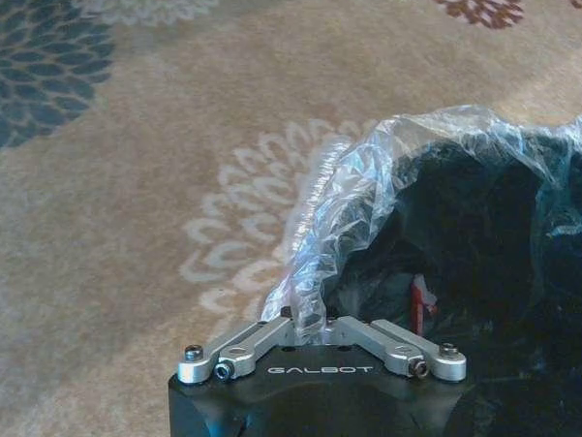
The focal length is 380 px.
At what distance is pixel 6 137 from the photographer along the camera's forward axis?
0.53 m

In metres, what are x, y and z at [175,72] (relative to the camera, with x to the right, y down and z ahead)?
(-0.188, -0.238, 0.622)

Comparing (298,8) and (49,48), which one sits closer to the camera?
(49,48)

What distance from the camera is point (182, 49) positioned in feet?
2.13

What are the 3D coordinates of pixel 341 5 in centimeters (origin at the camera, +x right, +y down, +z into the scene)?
(10.0, -42.2, 75.9)

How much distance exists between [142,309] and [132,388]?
8.5 cm

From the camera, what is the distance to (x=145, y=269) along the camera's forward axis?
461mm

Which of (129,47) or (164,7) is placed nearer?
(129,47)

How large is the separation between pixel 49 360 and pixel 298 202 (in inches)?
13.63

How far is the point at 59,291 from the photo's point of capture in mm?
437

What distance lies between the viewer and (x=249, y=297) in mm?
460

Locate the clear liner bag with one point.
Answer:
(350,205)

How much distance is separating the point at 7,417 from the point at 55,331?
87mm

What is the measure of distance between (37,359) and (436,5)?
0.92 m

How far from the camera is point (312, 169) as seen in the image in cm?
56.2

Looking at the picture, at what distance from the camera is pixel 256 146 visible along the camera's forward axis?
0.57 m

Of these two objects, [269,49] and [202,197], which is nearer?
[202,197]

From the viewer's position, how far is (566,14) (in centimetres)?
84.0
